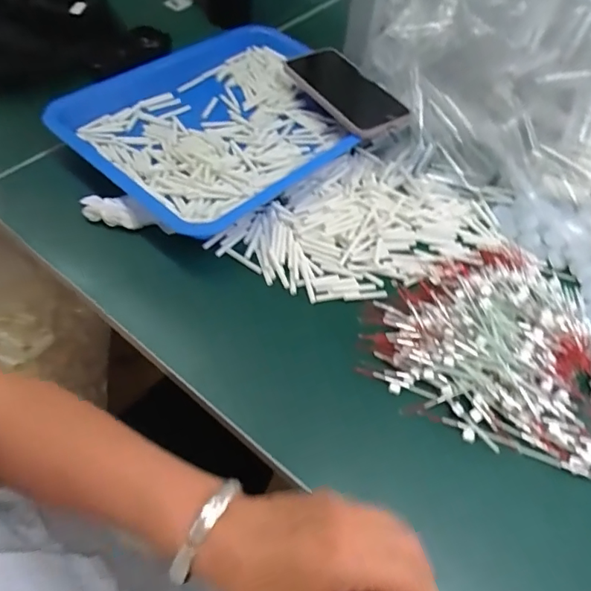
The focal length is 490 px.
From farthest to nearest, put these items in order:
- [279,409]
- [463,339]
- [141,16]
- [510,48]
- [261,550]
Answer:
[141,16]
[510,48]
[279,409]
[463,339]
[261,550]

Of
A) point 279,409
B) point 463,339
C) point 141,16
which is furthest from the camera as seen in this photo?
point 141,16

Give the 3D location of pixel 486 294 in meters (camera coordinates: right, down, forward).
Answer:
(0.166, -0.001, 0.428)

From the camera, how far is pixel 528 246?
49.3 cm

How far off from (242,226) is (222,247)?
0.101 ft

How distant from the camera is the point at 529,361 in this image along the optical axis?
1.307 ft

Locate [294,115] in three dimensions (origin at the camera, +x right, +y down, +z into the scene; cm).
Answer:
(-0.1, -20.9, 57.2)

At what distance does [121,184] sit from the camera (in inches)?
18.11

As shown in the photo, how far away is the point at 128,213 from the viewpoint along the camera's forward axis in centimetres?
46.5

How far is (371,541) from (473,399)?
6.69 inches

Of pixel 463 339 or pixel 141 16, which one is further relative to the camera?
pixel 141 16

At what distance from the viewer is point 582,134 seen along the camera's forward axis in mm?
508

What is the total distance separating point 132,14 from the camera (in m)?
0.688

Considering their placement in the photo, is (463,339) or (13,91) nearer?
(463,339)

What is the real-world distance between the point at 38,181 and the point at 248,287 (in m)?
0.255

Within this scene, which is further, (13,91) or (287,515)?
(13,91)

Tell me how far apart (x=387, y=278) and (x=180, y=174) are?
229 mm

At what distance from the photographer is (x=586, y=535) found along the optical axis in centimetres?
36.1

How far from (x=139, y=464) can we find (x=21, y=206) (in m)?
0.355

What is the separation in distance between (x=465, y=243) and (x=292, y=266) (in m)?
0.181

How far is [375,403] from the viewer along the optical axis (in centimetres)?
40.1

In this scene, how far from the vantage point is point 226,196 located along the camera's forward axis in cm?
48.0

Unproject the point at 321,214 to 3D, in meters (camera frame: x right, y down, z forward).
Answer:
(0.025, -0.079, 0.483)
